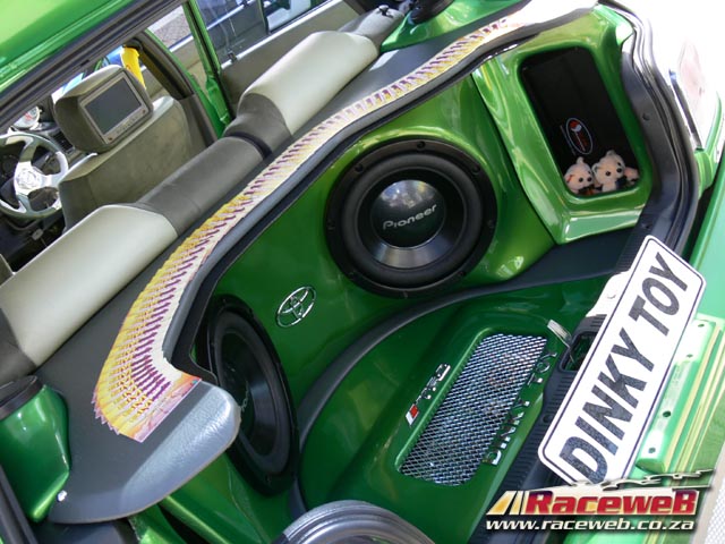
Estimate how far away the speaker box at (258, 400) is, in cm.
114.9
